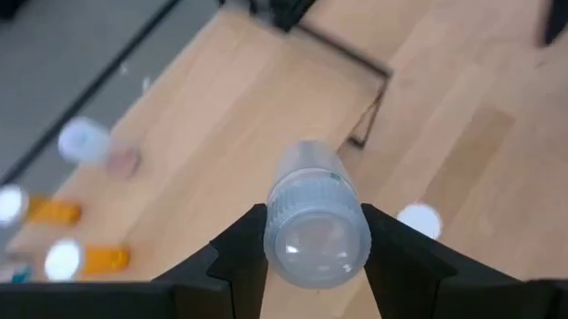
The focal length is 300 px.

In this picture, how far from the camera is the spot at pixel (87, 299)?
1.4 inches
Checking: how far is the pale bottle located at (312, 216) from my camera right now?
3.2 inches
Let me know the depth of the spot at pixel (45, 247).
10.7 inches
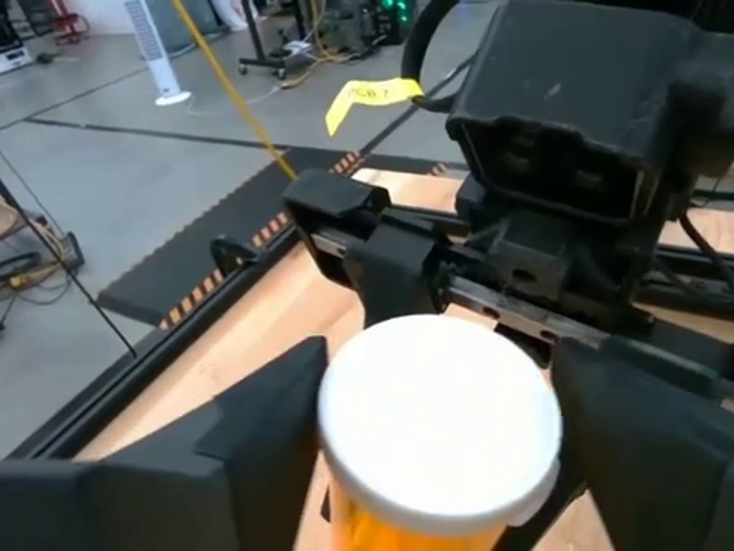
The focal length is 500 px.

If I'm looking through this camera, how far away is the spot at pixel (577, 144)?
4.0 inches
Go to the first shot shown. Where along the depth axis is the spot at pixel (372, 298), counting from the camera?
14.1 inches
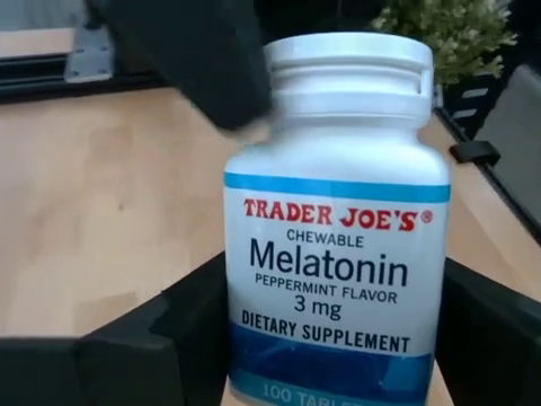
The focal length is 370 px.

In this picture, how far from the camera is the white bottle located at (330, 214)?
2.9 inches
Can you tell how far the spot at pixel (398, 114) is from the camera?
2.9 inches
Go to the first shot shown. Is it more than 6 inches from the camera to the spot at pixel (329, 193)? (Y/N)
N
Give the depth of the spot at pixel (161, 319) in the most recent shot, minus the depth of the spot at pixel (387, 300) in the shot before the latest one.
-3.4 inches
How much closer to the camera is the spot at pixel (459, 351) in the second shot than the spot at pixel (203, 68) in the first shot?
8.3 inches
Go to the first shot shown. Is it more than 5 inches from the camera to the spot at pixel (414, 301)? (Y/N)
N
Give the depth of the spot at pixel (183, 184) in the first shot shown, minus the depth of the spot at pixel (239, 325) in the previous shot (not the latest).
-9.8 inches
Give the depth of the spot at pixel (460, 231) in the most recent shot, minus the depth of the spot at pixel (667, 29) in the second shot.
9.8 inches
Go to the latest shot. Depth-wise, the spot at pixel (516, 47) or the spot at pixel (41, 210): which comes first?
the spot at pixel (41, 210)
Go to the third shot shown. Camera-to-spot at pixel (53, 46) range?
20.6 inches
